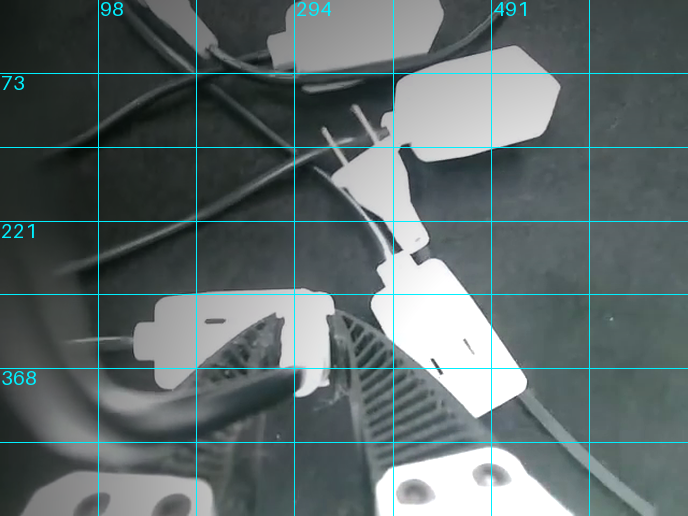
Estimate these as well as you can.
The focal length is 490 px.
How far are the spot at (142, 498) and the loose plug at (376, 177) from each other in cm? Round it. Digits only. 12
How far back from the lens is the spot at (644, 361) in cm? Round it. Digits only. 19
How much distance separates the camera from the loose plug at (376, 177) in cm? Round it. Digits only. 16
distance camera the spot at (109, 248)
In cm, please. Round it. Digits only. 16
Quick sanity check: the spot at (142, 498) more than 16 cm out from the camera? nope
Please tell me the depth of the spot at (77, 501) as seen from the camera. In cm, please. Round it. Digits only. 7
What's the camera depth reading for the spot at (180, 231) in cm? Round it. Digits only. 17
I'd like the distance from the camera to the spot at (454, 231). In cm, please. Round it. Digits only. 18
